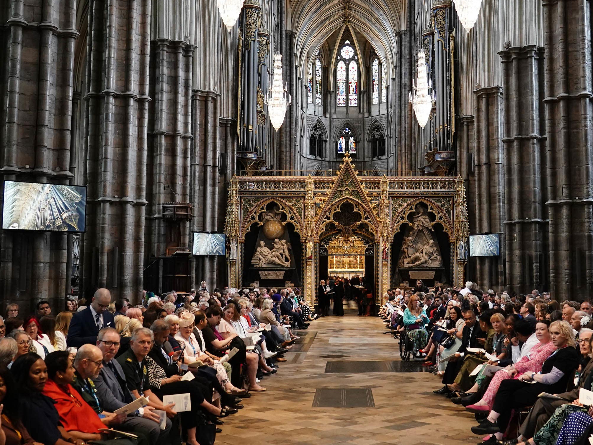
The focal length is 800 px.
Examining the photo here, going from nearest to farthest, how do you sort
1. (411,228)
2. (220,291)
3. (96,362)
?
(96,362)
(220,291)
(411,228)

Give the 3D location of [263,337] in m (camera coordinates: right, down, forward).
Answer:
(-0.60, 2.11, 15.02)

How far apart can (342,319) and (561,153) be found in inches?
548

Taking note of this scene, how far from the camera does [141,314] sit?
10.5 m

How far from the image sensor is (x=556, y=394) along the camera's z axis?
7319 millimetres

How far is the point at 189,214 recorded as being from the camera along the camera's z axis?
20.3 metres

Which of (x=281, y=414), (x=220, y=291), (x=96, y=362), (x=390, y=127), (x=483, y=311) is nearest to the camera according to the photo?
(x=96, y=362)

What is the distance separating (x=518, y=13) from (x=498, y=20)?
2.00 m

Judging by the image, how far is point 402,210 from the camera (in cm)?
2897

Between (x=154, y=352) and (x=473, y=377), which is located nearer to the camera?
(x=154, y=352)

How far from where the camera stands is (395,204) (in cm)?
2902

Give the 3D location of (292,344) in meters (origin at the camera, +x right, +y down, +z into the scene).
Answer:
(-0.06, 2.84, 19.00)

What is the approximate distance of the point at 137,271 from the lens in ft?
55.6

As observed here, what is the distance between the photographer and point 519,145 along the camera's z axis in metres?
20.0

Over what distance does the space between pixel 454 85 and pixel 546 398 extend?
81.5 feet

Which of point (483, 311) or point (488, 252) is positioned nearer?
point (483, 311)

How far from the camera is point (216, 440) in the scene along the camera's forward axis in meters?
8.51

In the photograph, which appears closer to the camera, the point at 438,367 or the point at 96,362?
the point at 96,362

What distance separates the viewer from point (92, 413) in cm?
590

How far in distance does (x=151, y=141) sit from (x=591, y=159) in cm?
1129

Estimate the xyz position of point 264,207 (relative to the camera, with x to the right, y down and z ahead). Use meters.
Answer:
(-1.17, -0.59, 29.70)

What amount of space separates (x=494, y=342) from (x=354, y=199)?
63.6 ft

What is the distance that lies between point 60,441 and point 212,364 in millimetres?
4565
